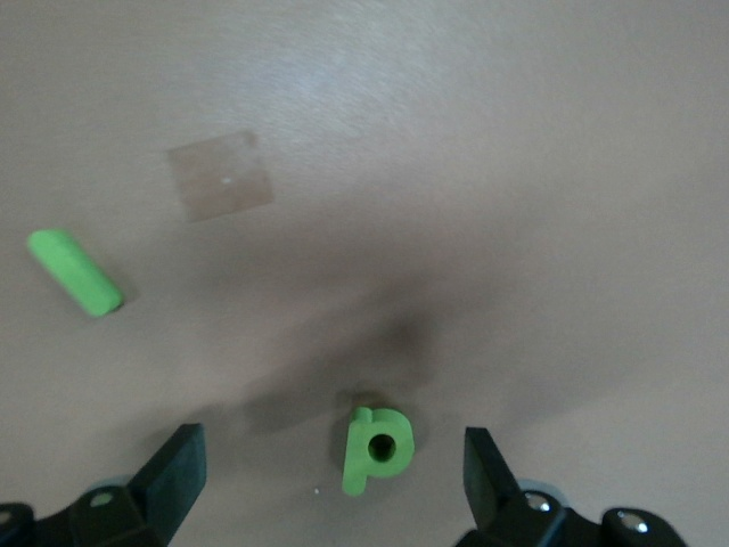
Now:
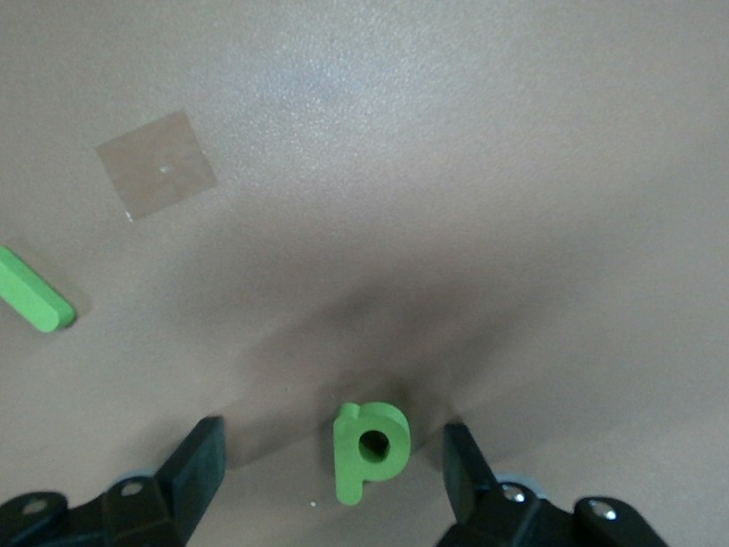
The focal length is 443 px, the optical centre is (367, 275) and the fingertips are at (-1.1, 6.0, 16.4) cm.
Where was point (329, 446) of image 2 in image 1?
[339, 443]
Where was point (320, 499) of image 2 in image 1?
[324, 487]
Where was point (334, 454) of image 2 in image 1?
[345, 452]
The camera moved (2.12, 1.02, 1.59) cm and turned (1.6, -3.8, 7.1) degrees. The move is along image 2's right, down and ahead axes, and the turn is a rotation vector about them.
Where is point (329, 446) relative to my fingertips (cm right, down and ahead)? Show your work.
In image 1: (339, 443)
Lens distortion: small
Corrected for the turn = (339, 443) rotated by (-1.6, 3.8, -7.1) degrees = (390, 458)
Disparity in x = 390 - 329 = 61 px
Pixels from centre = 390 - 367 = 23 px
Depth = (focal length * move right - pixels from centre * move ahead) / disparity = (443 * 2.12 - 23 * 1.59) / 61 = (939.16 - 36.57) / 61 = 902.59 / 61 = 14.8 cm
Right of the camera = (x - centre x) * depth / focal length = (329 - 367) * 14.8 / 443 = -1.3 cm
Down from the camera = (y - centre y) * depth / focal length = (446 - 275) * 14.8 / 443 = 5.7 cm
Offset = (right, down, depth) - fingertips = (-1.3, 5.7, 14.8) - (-1.1, 6.0, 16.4) = (-0.2, -0.3, -1.6) cm
Between the fingers? yes
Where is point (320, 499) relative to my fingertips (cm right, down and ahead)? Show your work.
In image 1: (324, 487)
Lens distortion: small
Corrected for the turn = (324, 487) rotated by (-1.6, 3.8, -7.1) degrees = (381, 504)
Disparity in x = 381 - 320 = 61 px
Pixels from centre = 381 - 367 = 14 px
Depth = (focal length * move right - pixels from centre * move ahead) / disparity = (443 * 2.12 - 14 * 1.59) / 61 = (939.16 - 22.26) / 61 = 916.9 / 61 = 15.0 cm
Right of the camera = (x - centre x) * depth / focal length = (320 - 367) * 15.0 / 443 = -1.6 cm
Down from the camera = (y - centre y) * depth / focal length = (499 - 275) * 15.0 / 443 = 7.6 cm
Offset = (right, down, depth) - fingertips = (-1.6, 7.6, 15.0) - (-1.1, 6.0, 16.4) = (-0.5, 1.6, -1.4) cm
Between the fingers? maybe
